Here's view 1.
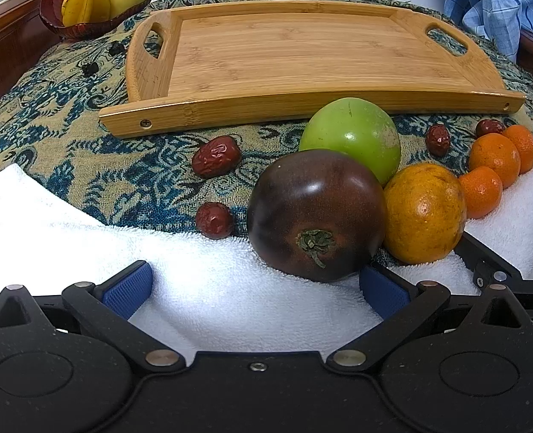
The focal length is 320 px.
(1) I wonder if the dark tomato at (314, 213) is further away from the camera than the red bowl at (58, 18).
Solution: no
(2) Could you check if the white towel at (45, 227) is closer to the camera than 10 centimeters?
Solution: no
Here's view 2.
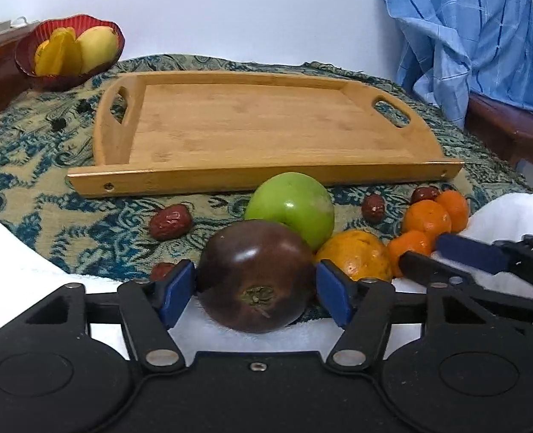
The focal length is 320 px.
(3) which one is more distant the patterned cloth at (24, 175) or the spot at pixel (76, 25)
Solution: The spot at pixel (76, 25), it's more distant.
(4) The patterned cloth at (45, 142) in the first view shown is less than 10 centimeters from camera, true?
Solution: no
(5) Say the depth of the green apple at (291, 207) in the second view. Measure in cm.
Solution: Estimated at 18.8 centimeters.
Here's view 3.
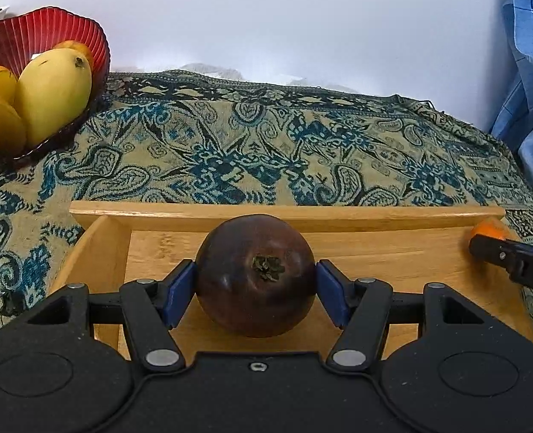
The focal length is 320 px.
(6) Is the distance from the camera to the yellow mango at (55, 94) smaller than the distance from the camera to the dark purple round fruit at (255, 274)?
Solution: no
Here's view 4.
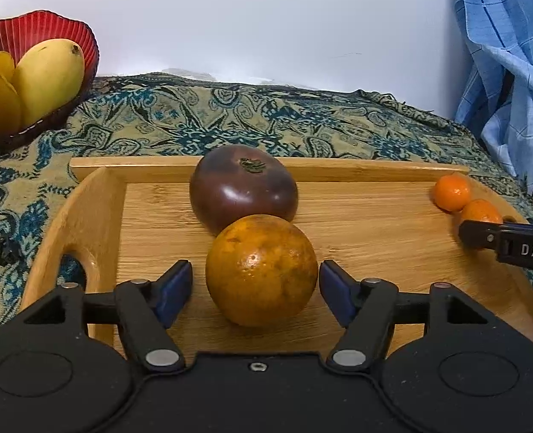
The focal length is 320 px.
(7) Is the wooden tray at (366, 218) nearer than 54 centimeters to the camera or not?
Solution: yes
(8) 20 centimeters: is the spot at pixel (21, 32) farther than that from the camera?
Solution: yes
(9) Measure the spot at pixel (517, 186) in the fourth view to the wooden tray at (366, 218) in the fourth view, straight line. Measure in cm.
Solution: Roughly 34.9 centimeters in a straight line.
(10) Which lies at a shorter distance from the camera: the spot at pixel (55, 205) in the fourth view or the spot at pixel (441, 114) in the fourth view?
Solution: That's the spot at pixel (55, 205) in the fourth view.
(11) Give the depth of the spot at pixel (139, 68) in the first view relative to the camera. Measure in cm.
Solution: I'd estimate 21.5 centimeters.
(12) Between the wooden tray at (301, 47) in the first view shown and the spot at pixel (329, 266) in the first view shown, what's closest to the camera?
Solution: The spot at pixel (329, 266) in the first view shown, I think.
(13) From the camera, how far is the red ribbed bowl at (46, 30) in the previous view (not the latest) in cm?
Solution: Approximately 27.4 centimeters.
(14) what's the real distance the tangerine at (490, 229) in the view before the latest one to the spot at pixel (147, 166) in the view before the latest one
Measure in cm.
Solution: About 30.2 centimeters.
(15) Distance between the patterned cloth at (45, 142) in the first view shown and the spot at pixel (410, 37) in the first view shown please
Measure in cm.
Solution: Just about 42.9 centimeters.
